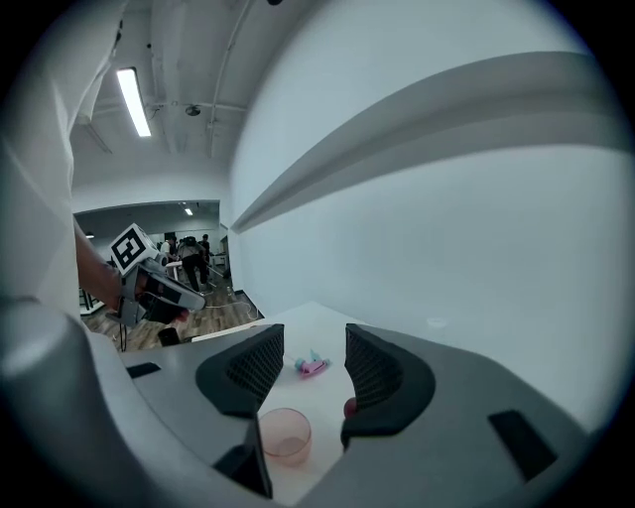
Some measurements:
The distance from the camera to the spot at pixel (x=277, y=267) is 1.353 metres.
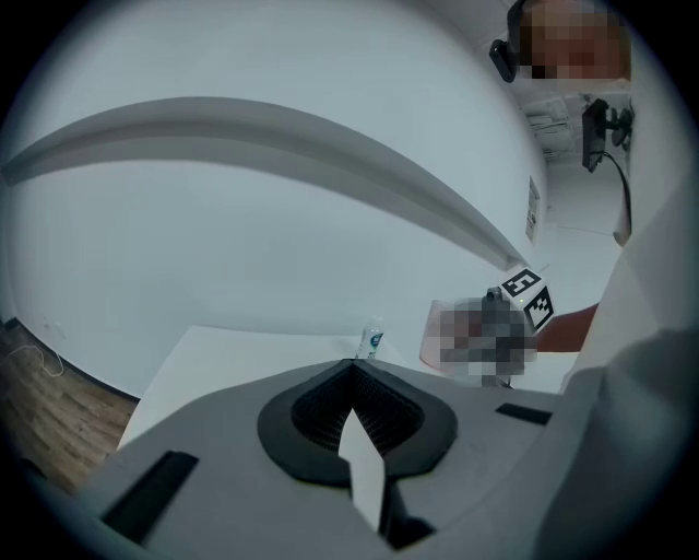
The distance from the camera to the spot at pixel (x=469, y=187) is 0.599 metres.
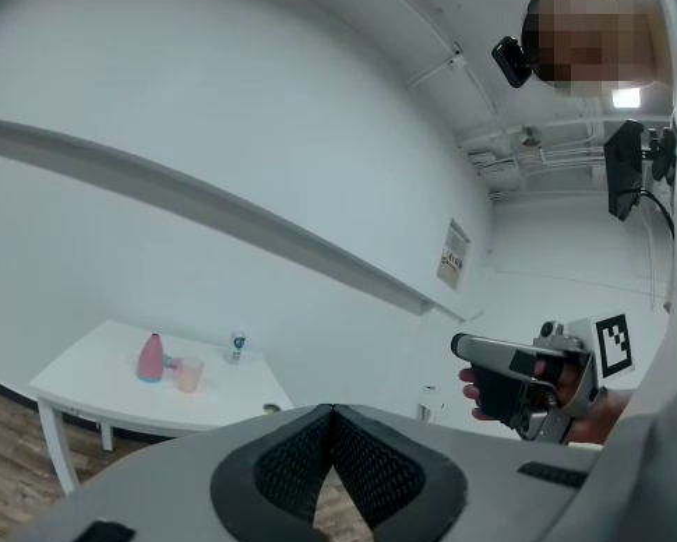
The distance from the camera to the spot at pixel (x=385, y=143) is 1.346 metres.
